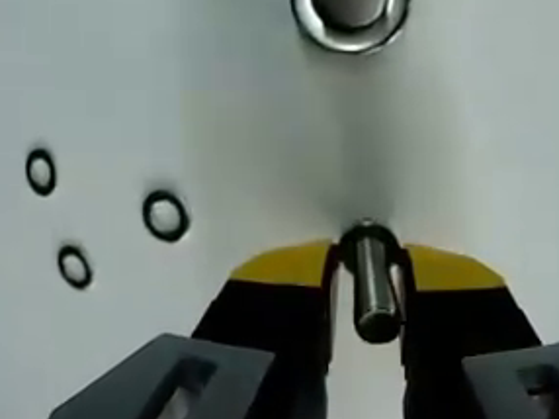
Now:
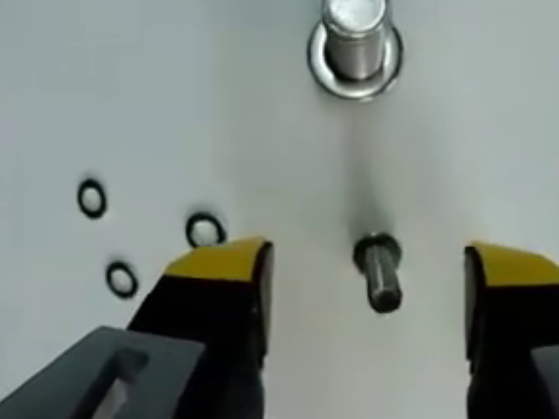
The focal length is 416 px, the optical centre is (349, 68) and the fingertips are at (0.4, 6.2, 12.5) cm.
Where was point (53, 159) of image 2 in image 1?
[9, 130]
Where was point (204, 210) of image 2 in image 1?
[163, 188]
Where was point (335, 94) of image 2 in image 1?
[324, 47]
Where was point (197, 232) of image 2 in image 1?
[155, 214]
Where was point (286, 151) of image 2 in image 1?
[262, 117]
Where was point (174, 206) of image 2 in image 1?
[131, 182]
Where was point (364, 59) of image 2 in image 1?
out of view
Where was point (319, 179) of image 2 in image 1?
[302, 151]
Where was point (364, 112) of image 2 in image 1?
[360, 68]
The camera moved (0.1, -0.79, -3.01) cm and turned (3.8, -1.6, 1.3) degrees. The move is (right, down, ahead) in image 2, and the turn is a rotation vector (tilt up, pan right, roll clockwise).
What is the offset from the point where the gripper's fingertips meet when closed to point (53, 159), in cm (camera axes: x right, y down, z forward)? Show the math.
Same point in image 1: (9, 130)
Lens distortion: too large to triangulate
Estimated depth ≈ 16.6 cm
Right of the camera ≈ -14.8 cm
Down from the camera ≈ 4.6 cm
From the fingertips = (right, down, depth) − fingertips = (-14.8, 4.6, 16.6) − (0.4, 6.2, 12.5) = (-15.2, -1.6, 4.1) cm
Between the fingers? no
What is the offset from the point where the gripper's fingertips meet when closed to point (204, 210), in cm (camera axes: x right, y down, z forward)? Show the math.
Same point in image 1: (163, 188)
Lens distortion: too large to triangulate
Estimated depth ≈ 16.1 cm
Right of the camera ≈ -6.1 cm
Down from the camera ≈ 6.0 cm
From the fingertips = (right, down, depth) − fingertips = (-6.1, 6.0, 16.1) − (0.4, 6.2, 12.5) = (-6.5, -0.2, 3.6) cm
Between the fingers? no
